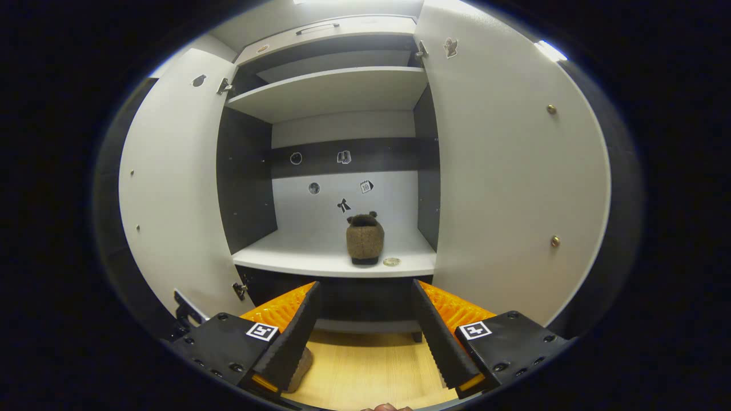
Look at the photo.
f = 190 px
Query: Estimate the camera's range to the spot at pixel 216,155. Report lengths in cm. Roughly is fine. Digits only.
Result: 30
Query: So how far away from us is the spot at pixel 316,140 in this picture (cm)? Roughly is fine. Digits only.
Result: 56
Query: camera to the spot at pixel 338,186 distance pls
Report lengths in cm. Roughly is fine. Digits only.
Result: 59
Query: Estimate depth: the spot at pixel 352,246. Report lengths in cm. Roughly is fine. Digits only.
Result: 33
